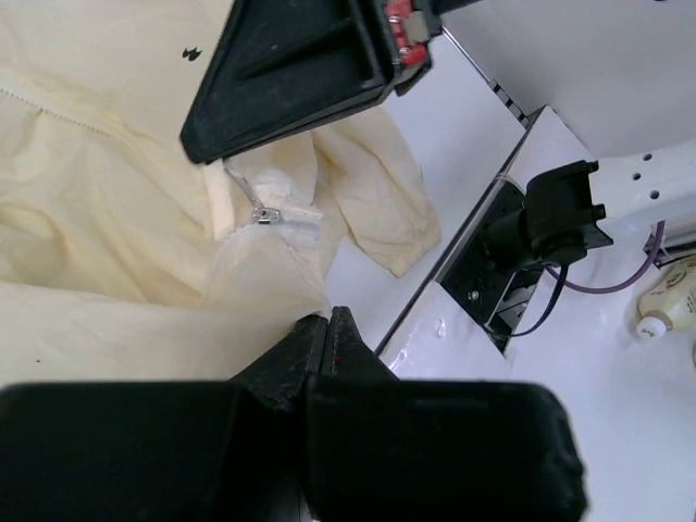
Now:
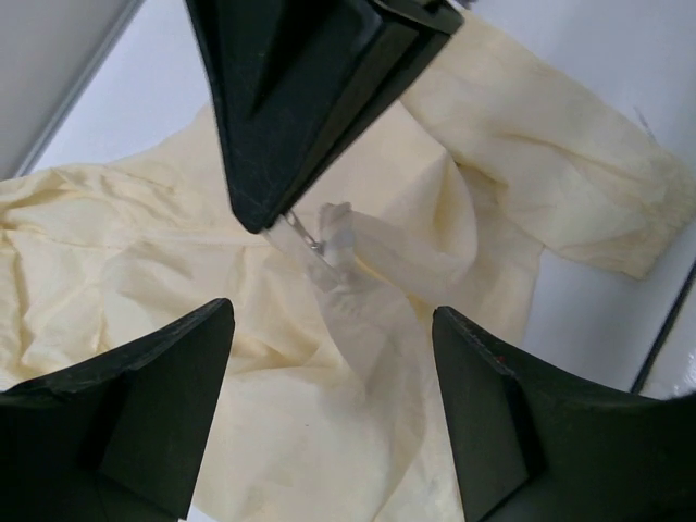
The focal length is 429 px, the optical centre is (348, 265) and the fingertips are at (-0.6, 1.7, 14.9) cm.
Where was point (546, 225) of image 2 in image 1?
[358, 215]
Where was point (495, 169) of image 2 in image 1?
[341, 158]
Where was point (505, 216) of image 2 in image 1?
[333, 196]
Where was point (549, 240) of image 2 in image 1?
[356, 228]
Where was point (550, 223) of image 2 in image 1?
[361, 214]
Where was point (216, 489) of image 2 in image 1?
out of view
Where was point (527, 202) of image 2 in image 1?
[353, 192]
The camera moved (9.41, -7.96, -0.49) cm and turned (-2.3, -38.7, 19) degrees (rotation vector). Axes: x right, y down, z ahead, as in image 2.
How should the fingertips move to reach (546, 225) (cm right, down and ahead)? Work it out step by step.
Same point in image 1: (358, 215)
Lens distortion: small
Without the rotation = (358, 215) rotated by (2.3, 38.7, -19) degrees = (673, 121)
Parallax in x = 673 - 546 = 127 px
Pixels from centre = 673 - 348 = 325 px
Depth = (focal length × move right - pixels from centre × move ahead) / parallax = (429 × 9.41 - 325 × (-0.49)) / 127 = (4036.89 - (-159.25)) / 127 = 4196.14 / 127 = 33.0 cm
Right of the camera = (x - centre x) × depth / focal length = (546 - 348) × 33.0 / 429 = 15.2 cm
Down from the camera = (y - centre y) × depth / focal length = (225 - 265) × 33.0 / 429 = -3.1 cm
From the fingertips = (right, down, depth) - fingertips = (15.2, -3.1, 33.0) - (-0.6, 1.7, 14.9) = (15.8, -4.8, 18.1) cm
Would the fingertips close on that exact spot? no
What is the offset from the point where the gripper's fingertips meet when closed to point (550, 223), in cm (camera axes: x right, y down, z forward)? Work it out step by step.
Same point in image 1: (361, 214)
Lens distortion: small
Without the rotation = (361, 214) rotated by (2.3, 38.7, -19) degrees = (677, 118)
Parallax in x = 677 - 550 = 127 px
Pixels from centre = 677 - 348 = 329 px
Depth = (focal length × move right - pixels from centre × move ahead) / parallax = (429 × 9.41 - 329 × (-0.49)) / 127 = (4036.89 - (-161.21)) / 127 = 4198.1 / 127 = 33.1 cm
Right of the camera ≈ 15.8 cm
Down from the camera ≈ -3.2 cm
From the fingertips = (right, down, depth) - fingertips = (15.8, -3.2, 33.1) - (-0.6, 1.7, 14.9) = (16.4, -4.9, 18.2) cm
Would the fingertips close on that exact spot? no
